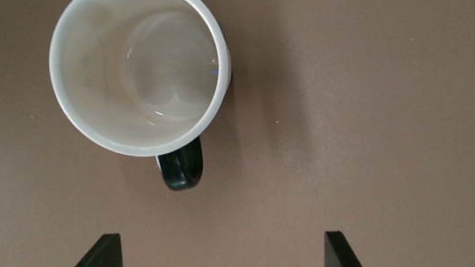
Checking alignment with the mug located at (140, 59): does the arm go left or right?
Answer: left
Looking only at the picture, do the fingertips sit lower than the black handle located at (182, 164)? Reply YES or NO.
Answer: YES
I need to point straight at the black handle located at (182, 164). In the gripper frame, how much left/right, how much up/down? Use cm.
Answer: left: 2.8 cm / up: 2.2 cm
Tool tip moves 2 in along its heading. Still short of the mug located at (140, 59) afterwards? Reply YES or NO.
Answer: YES
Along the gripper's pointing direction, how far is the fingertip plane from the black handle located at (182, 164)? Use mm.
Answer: 50 mm
